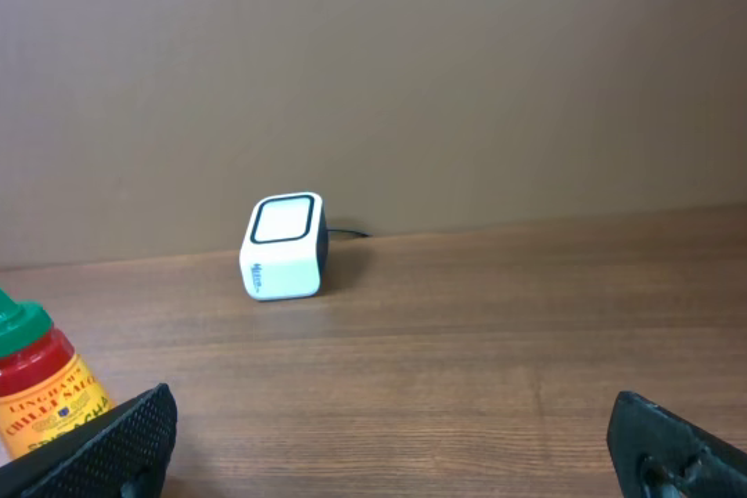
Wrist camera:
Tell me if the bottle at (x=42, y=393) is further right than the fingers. no
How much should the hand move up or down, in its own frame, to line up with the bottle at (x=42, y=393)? Go 3.8 inches down.
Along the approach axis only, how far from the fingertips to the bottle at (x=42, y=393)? 4.2 inches along the approach axis.
